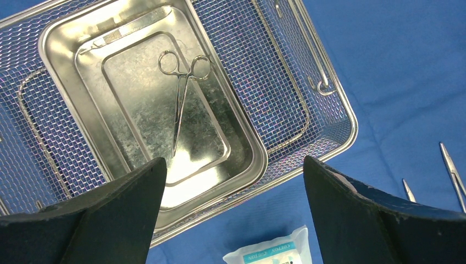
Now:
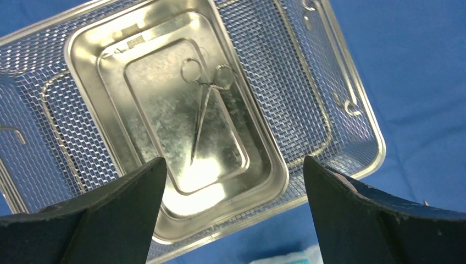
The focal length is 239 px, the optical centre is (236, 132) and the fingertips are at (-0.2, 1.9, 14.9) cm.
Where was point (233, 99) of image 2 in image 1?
[211, 89]
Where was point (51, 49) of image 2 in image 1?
[25, 46]
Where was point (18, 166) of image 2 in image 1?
out of view
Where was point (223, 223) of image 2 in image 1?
[206, 209]
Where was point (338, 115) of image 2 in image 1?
[314, 99]
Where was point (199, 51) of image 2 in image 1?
[176, 43]
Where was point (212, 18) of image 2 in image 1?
[187, 11]
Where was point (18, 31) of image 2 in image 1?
out of view
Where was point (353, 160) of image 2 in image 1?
[330, 140]
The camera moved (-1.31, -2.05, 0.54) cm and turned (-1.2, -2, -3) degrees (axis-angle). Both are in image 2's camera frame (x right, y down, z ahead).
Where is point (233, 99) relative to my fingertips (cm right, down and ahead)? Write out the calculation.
Match in image 1: (211, 89)
Lens distortion: small
Corrected for the turn = (211, 89) rotated by (1.2, 2, 3) degrees = (222, 83)
Parallax in y = 83 - 99 = -16 px
Pixels from centre = 83 - 132 = -49 px
Depth = (focal length × move down - pixels from centre × move ahead) / parallax = (239 × (-2.05) - (-49) × 0.54) / (-16) = (-489.95 - (-26.46)) / (-16) = -463.49 / (-16) = 29.0 cm
Right of the camera = (x - centre x) × depth / focal length = (233 - 236) × 29.0 / 239 = -0.4 cm
Down from the camera = (y - centre y) × depth / focal length = (99 - 132) × 29.0 / 239 = -4.0 cm
Offset = (right, down, depth) - fingertips = (-0.4, -4.0, 29.0) - (-0.2, 1.9, 14.9) = (-0.2, -5.9, 14.1) cm
Would closing now pinch that exact spot? no
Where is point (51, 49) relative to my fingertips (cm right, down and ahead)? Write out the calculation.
Match in image 1: (25, 46)
Lens distortion: small
Corrected for the turn = (25, 46) rotated by (1.2, 2, 3) degrees = (43, 32)
Parallax in y = 32 - 49 = -17 px
Pixels from centre = 32 - 132 = -100 px
Depth = (focal length × move down - pixels from centre × move ahead) / parallax = (239 × (-2.05) - (-100) × 0.54) / (-17) = (-489.95 - (-54)) / (-17) = -435.95 / (-17) = 25.6 cm
Right of the camera ≈ -20.2 cm
Down from the camera ≈ -9.0 cm
Offset = (right, down, depth) - fingertips = (-20.2, -9.0, 25.6) - (-0.2, 1.9, 14.9) = (-20.0, -10.9, 10.7) cm
Would closing now pinch that exact spot? no
